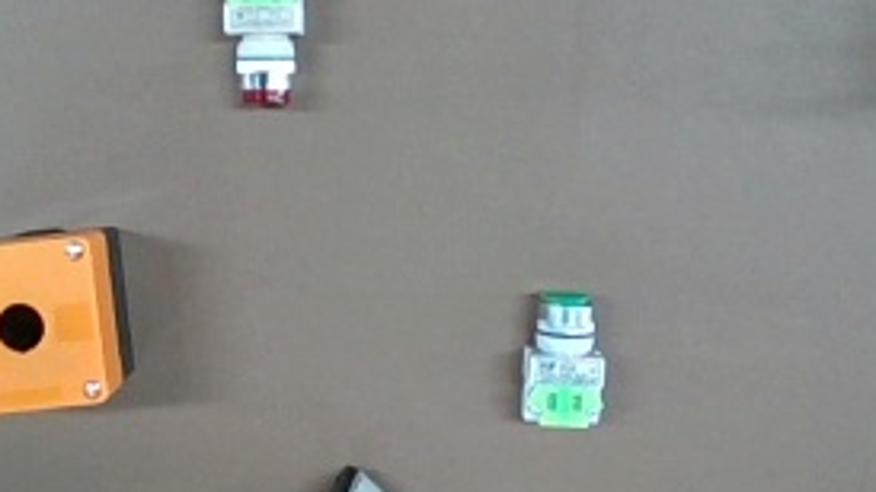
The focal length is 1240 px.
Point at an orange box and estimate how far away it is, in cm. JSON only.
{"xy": [30, 305], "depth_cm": 56.1}
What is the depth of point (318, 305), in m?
0.622
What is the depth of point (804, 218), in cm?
62.4
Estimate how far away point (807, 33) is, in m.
0.618
